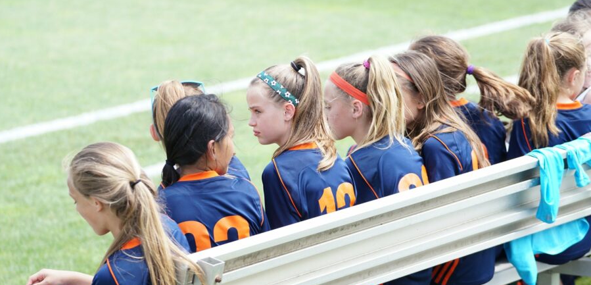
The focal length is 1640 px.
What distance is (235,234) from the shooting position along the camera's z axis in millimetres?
6500

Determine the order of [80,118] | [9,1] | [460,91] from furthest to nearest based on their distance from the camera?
[9,1] > [80,118] > [460,91]

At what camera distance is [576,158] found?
7.26 m

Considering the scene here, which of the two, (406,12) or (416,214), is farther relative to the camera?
(406,12)

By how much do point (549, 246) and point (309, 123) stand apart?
48.7 inches

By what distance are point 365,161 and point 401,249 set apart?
1117 mm

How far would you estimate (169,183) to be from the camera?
22.1 ft

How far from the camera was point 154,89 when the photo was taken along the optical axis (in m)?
8.23

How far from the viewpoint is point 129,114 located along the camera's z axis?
61.5ft

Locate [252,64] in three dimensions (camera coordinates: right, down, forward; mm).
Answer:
(-612, -1111, 23529)

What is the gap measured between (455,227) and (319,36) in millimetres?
20401

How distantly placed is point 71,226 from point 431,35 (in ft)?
13.9

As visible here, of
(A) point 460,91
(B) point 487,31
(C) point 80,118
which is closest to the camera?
(A) point 460,91

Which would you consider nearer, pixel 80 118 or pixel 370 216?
pixel 370 216

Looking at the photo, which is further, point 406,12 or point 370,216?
point 406,12

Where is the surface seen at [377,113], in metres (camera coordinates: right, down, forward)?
(0.37, -0.13, 7.30)

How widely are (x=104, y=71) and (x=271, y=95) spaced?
15.4 metres

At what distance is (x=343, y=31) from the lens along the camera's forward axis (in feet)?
90.7

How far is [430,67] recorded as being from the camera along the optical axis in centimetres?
799

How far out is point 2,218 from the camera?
40.7 feet

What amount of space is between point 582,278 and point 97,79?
11888 millimetres

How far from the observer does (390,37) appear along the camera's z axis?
1037 inches

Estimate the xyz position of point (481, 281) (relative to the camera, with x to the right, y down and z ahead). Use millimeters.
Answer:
(844, 629, 7459)
